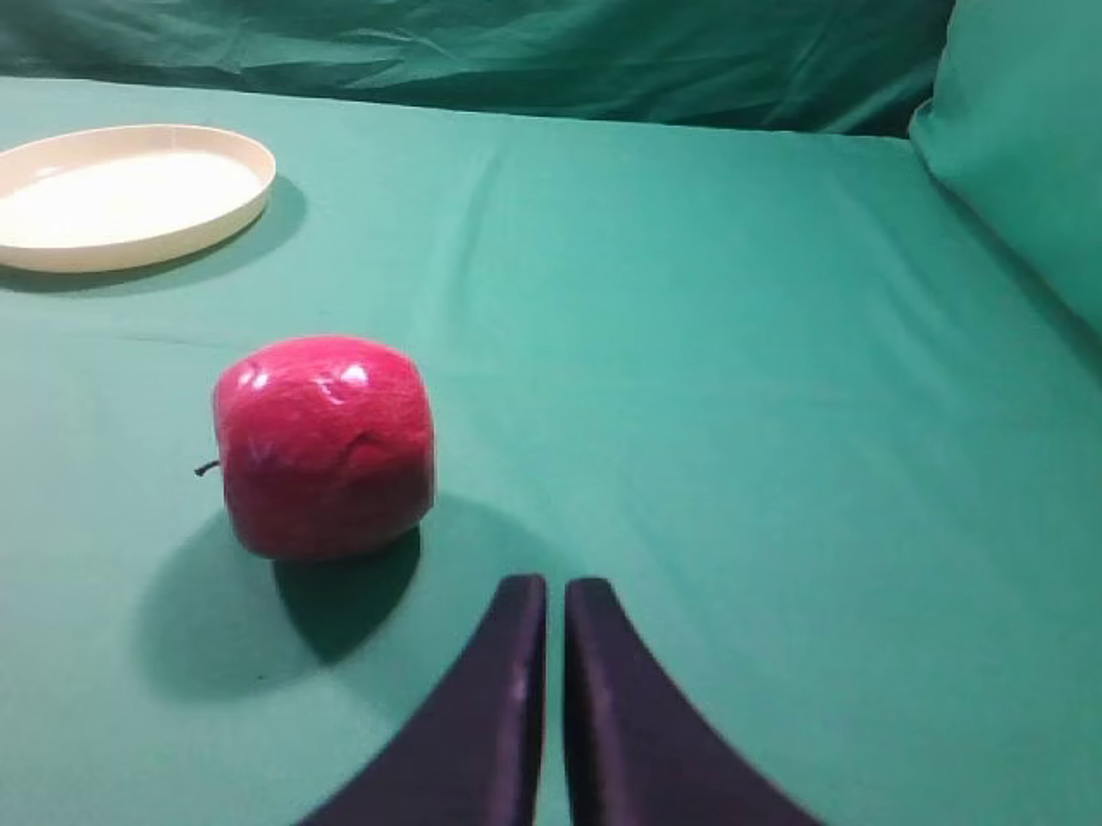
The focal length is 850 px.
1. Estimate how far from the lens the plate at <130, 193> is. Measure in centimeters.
53.5 centimeters
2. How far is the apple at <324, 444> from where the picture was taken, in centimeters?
25.9 centimeters
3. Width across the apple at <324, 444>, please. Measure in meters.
0.067 meters
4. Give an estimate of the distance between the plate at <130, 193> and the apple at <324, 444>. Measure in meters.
0.366 meters
